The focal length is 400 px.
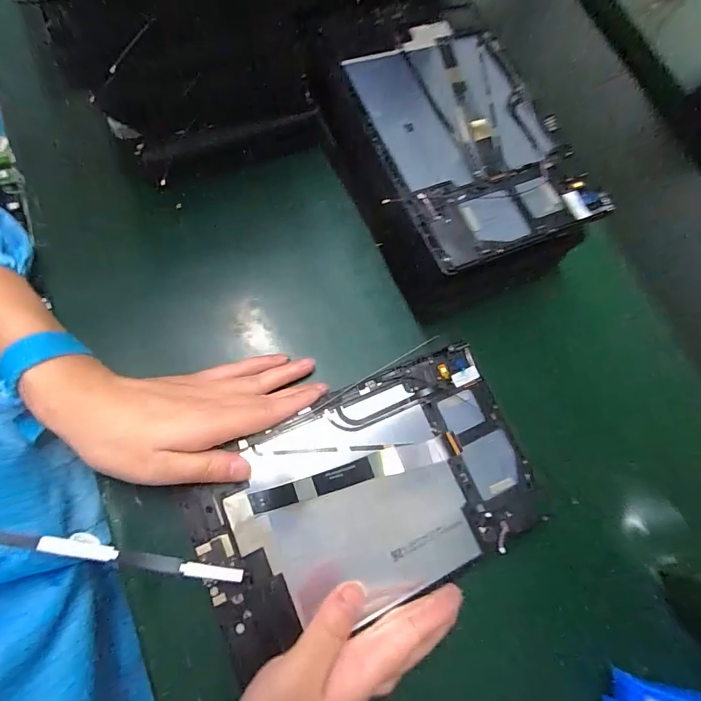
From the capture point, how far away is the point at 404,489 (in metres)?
0.290

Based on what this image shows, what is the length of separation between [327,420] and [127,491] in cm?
14.4

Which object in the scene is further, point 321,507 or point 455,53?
point 455,53

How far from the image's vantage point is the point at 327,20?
312 millimetres

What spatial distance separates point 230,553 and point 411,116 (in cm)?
34.0

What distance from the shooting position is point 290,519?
0.889 feet

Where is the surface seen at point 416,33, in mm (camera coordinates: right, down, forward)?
(56, -269, 343)

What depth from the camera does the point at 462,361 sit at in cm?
32.4

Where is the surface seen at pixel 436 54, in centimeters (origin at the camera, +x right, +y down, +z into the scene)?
(7.2, -24.7, 33.7)

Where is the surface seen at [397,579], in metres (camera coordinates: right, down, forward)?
(0.031, 0.152, 0.268)

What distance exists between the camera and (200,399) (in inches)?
10.39

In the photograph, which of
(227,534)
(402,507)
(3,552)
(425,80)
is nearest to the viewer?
(3,552)

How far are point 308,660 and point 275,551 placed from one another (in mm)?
70

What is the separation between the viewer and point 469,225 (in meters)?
0.288

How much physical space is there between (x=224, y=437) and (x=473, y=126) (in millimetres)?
296

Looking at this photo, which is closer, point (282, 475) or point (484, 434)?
point (282, 475)

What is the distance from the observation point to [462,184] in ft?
0.982

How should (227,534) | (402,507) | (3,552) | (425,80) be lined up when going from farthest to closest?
(425,80) > (402,507) > (227,534) > (3,552)

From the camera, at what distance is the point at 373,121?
29.9 centimetres

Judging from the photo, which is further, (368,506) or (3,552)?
(368,506)

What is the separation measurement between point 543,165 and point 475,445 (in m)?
0.222

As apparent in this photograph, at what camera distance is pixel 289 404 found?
0.277 metres

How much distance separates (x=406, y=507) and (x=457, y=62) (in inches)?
14.17
